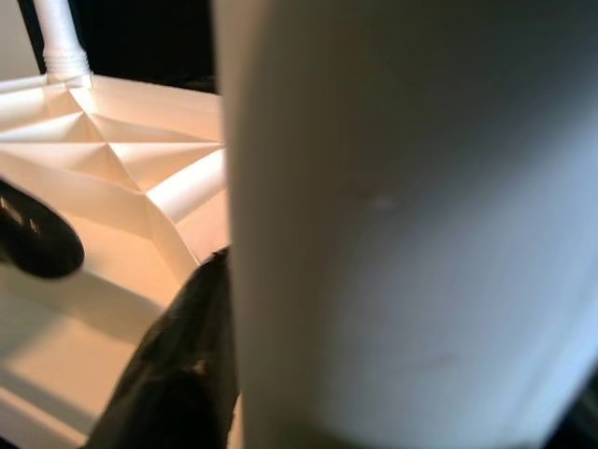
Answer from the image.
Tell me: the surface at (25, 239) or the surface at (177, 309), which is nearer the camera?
surface at (177, 309)
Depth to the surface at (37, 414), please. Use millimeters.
122
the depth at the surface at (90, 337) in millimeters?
148
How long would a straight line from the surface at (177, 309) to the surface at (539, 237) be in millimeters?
60
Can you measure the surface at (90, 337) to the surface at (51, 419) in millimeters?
32
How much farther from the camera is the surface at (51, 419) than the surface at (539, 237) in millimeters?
70
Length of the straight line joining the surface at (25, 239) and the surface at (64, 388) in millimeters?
63
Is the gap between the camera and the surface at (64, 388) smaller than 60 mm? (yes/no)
no
